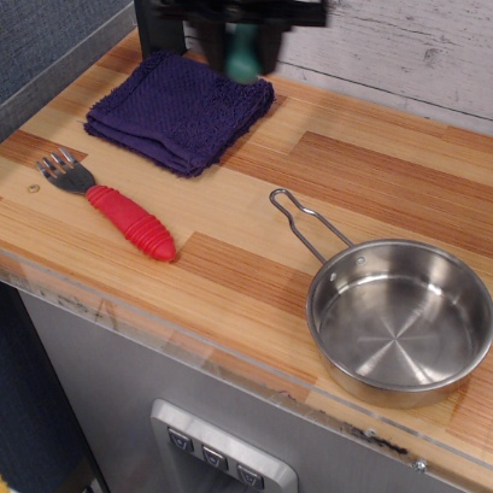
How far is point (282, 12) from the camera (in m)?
0.416
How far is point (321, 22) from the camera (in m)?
0.427
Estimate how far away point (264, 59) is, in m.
0.445
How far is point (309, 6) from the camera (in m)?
0.424
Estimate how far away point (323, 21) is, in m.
0.426
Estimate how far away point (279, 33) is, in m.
0.422
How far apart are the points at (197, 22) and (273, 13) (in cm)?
4.4
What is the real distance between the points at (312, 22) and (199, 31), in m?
0.066
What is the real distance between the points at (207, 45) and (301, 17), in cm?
5.8
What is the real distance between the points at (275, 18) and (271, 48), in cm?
2.4
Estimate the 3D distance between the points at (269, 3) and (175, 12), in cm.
5.6
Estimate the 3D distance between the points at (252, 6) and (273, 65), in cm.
4.1
